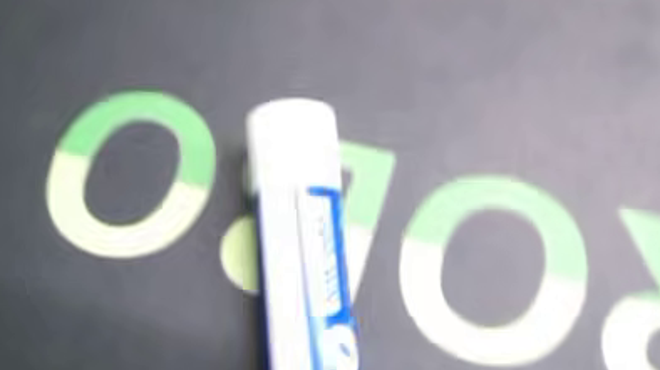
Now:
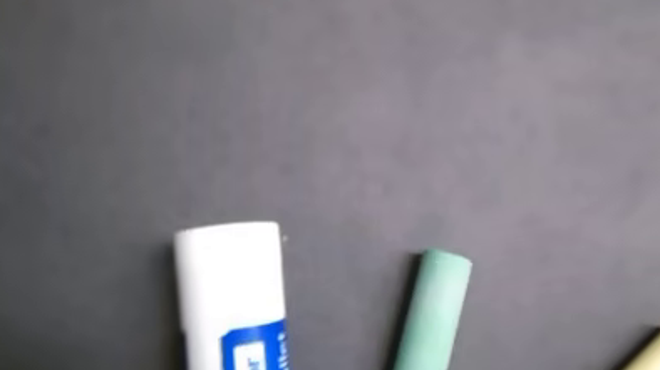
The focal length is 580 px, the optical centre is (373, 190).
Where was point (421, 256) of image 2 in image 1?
out of view
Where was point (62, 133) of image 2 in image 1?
[654, 6]
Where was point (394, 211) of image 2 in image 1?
out of view
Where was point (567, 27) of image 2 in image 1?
out of view
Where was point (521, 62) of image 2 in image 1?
out of view
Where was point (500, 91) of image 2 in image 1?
out of view
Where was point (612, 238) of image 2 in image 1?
out of view
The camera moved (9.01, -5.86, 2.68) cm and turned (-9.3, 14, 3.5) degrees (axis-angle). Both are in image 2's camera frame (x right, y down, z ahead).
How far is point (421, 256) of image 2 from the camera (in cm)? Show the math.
In image 1: out of view, so can't triangulate
Depth by eye ≈ 12.2 cm
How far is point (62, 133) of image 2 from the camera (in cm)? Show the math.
In image 1: (654, 6)
Lens distortion: small
Corrected for the turn = (654, 6) rotated by (9.3, -14, -3.5) degrees = (493, -97)
Shift in x = 493 - 62 = 431 px
Pixels from centre = 493 - 373 = 120 px
Depth = (focal length × move right - pixels from centre × move ahead) / shift = (580 × 9.01 - 120 × 2.68) / 431 = (5225.8 - 321.6) / 431 = 4904.2 / 431 = 11.4 cm
